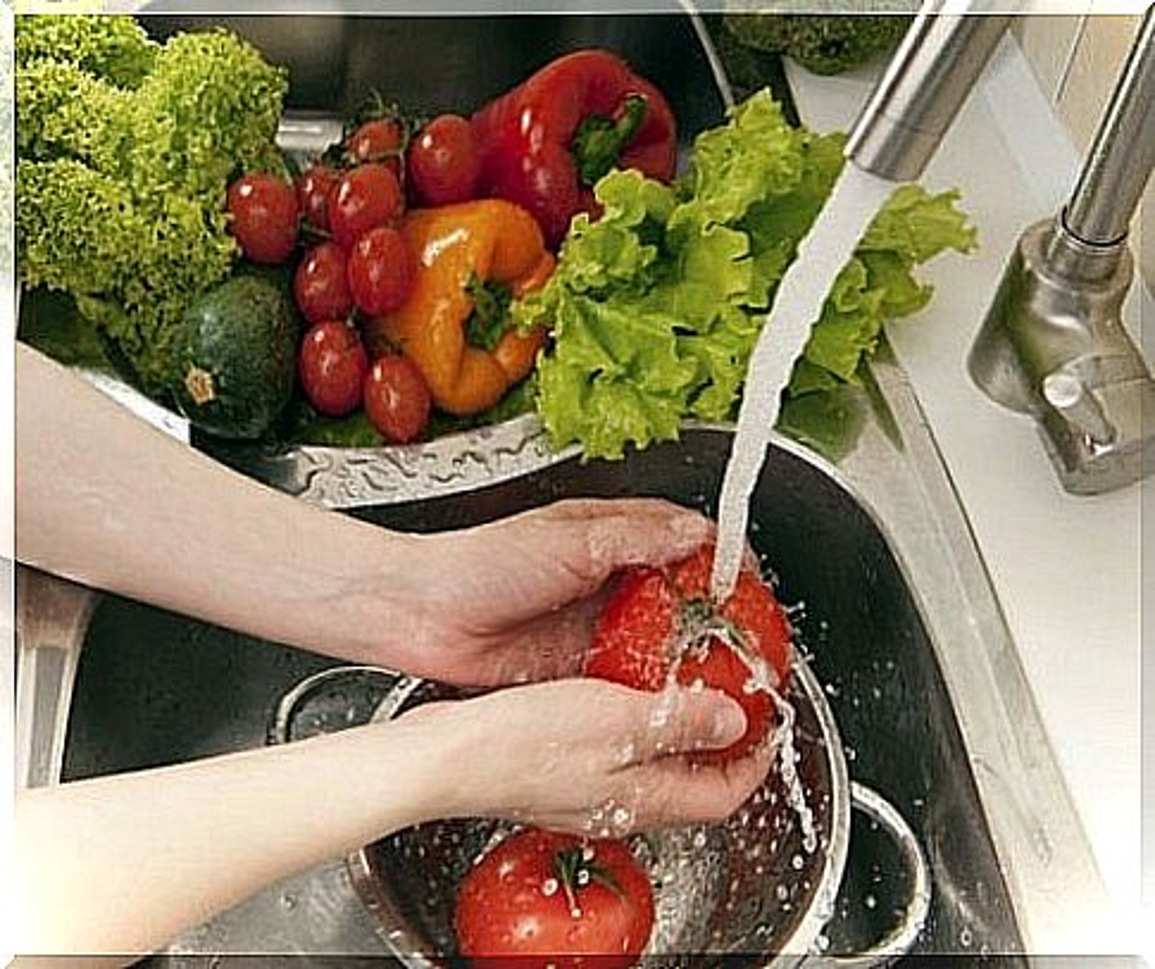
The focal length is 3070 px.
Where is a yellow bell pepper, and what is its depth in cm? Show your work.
Location: (451, 301)
Edges: (448, 413), (482, 201)
Apparent size = sqrt((482 - 448)**2 + (413 - 201)**2) = 215 px
Actual size ~ 9.8 cm
Distance from the camera = focal length * actual size / apparent size = 3070 * 9.8 / 215 = 139.9 cm
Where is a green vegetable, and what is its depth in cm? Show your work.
Location: (715, 284)
Edges: (539, 374), (953, 194)
Apparent size = sqrt((953 - 539)**2 + (374 - 194)**2) = 451 px
Actual size ~ 19.8 cm
Distance from the camera = focal length * actual size / apparent size = 3070 * 19.8 / 451 = 134.8 cm
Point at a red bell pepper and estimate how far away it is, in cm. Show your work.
Location: (572, 136)
Edges: (482, 174), (663, 98)
Apparent size = sqrt((663 - 482)**2 + (174 - 98)**2) = 196 px
Actual size ~ 9.4 cm
Distance from the camera = focal length * actual size / apparent size = 3070 * 9.4 / 196 = 147.2 cm
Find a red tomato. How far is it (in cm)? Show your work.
Location: (701, 660)
Edges: (606, 605), (787, 677)
Apparent size = sqrt((787 - 606)**2 + (677 - 605)**2) = 195 px
Actual size ~ 8.2 cm
Distance from the camera = focal length * actual size / apparent size = 3070 * 8.2 / 195 = 129.1 cm
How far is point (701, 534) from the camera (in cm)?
132.1
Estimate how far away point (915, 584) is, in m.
1.320
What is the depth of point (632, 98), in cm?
147.4
